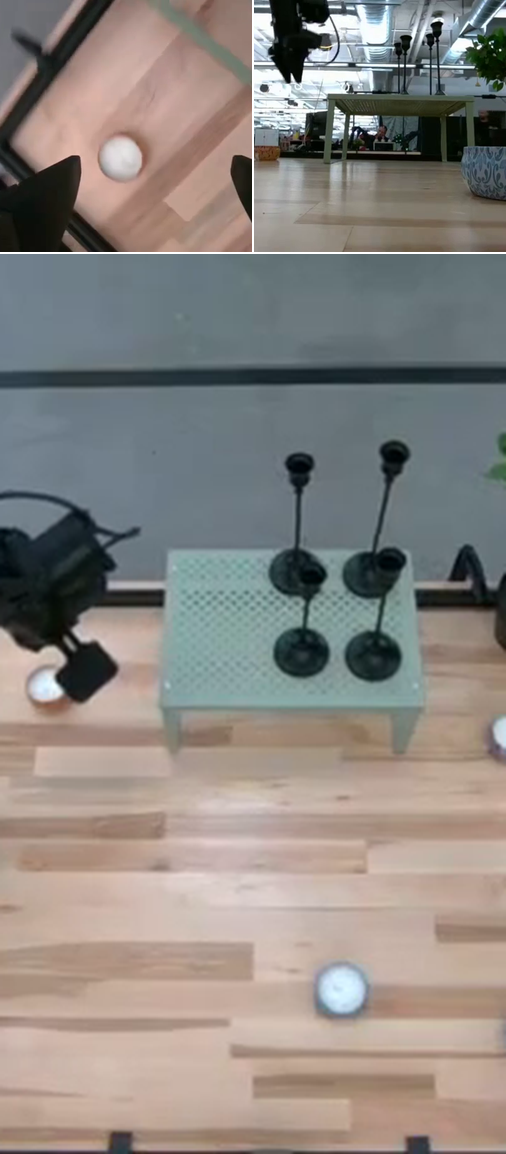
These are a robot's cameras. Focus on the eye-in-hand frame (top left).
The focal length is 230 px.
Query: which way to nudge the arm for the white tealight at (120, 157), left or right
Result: Left.
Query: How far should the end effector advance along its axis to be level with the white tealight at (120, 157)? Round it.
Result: Roughly 16 cm.
